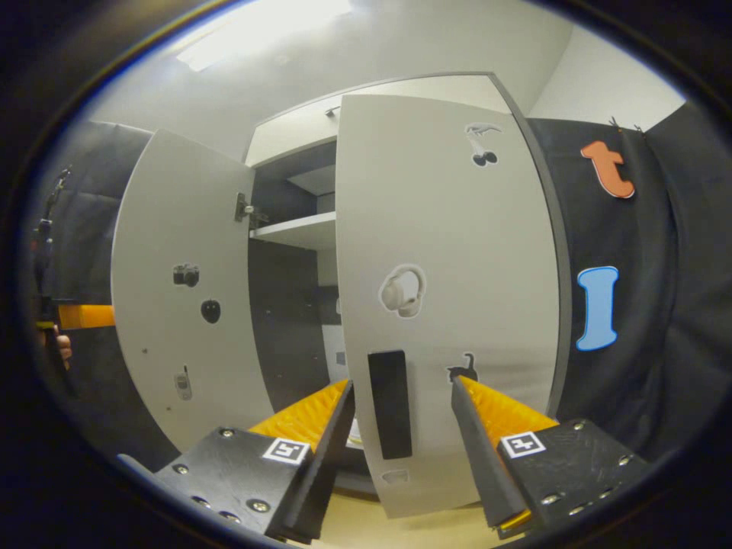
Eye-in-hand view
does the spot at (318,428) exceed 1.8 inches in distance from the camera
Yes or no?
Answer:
yes
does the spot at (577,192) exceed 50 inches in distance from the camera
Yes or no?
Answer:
no
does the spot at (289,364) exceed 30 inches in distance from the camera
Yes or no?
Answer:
no
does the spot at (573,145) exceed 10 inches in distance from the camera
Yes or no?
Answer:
yes
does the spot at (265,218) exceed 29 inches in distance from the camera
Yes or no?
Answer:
no
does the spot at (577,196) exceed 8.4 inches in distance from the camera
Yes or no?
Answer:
yes
